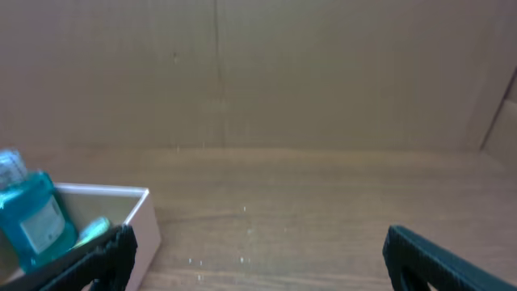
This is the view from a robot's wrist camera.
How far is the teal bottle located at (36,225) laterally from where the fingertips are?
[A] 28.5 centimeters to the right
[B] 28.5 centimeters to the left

[B] 28.5 centimeters to the left

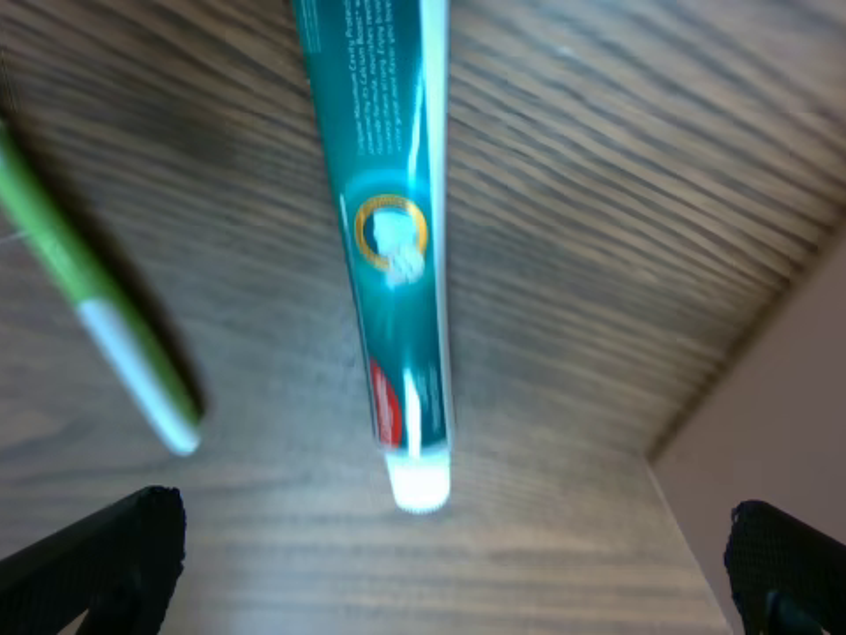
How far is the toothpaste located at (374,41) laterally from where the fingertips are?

1.3 centimeters to the left

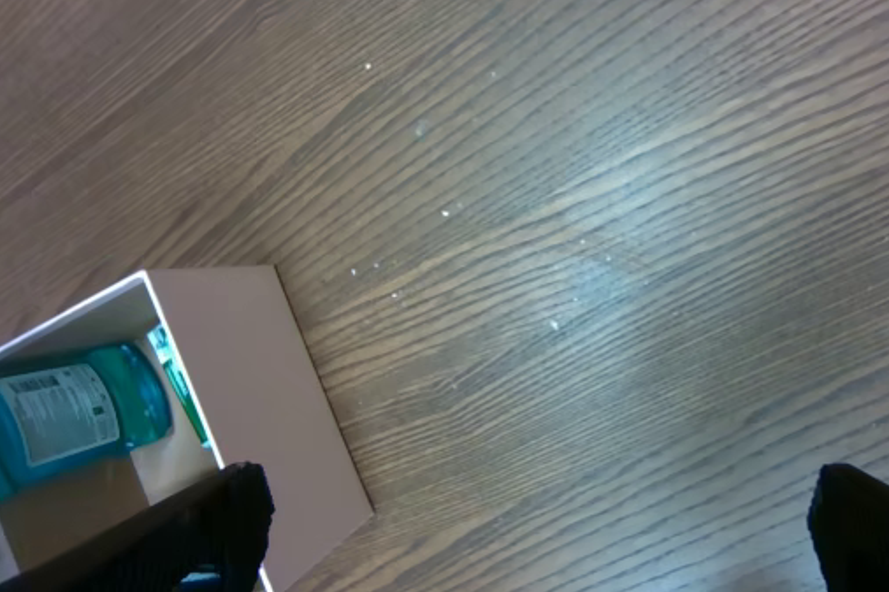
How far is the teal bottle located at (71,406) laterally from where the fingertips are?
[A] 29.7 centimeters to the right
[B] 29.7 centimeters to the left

[B] 29.7 centimeters to the left

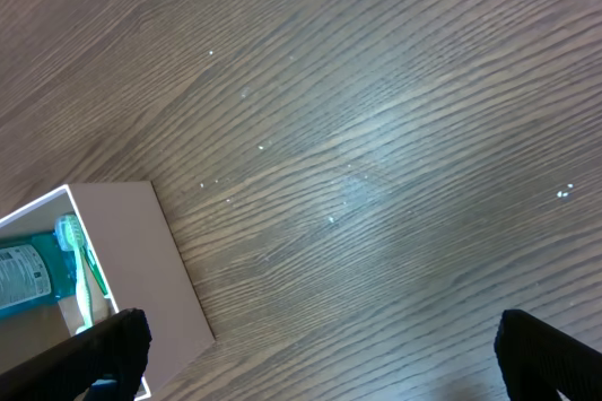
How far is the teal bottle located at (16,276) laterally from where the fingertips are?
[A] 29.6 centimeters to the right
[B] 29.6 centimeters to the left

[B] 29.6 centimeters to the left

